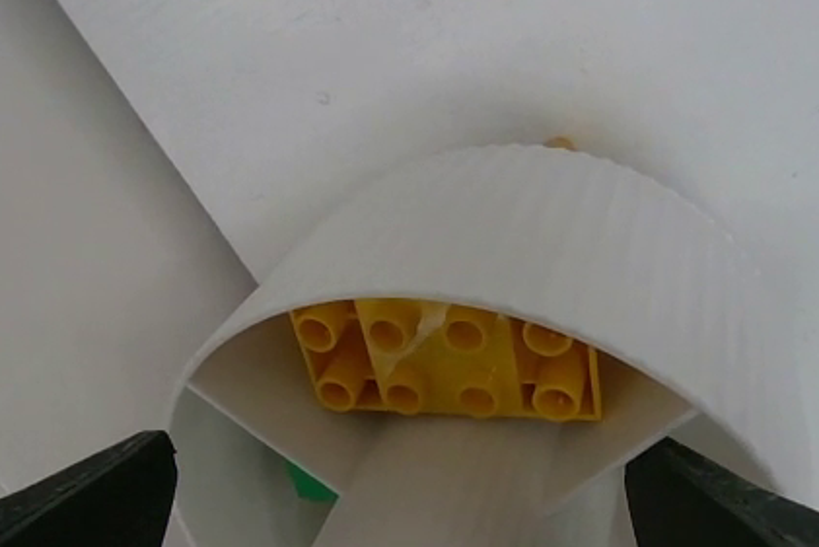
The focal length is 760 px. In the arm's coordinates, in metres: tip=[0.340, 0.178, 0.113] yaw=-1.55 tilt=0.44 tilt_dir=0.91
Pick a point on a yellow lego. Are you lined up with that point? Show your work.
Yellow lego: at (390, 353)
Where the gripper would land: (412, 414)
Offset right in the picture: about -0.003 m
Offset up in the picture: about 0.017 m
Picture right, in the arm's axes = (cos(yaw), sin(yaw)) = (cos(-1.55), sin(-1.55)) = (0.021, -1.000)
Picture up, in the arm's axes = (-sin(yaw), cos(yaw)) = (1.000, 0.021)
Move = offset right * picture right + offset up * picture up = -0.003 * (0.021, -1.000) + 0.017 * (1.000, 0.021) = (0.017, 0.003) m
Goal = tip + move = (0.340, 0.178) + (0.017, 0.003) = (0.357, 0.181) m
Distance to move = sqrt(0.017^2 + 0.003^2) = 0.017 m
Lined up (within 0.02 m)? 0.017 < 0.02, so yes
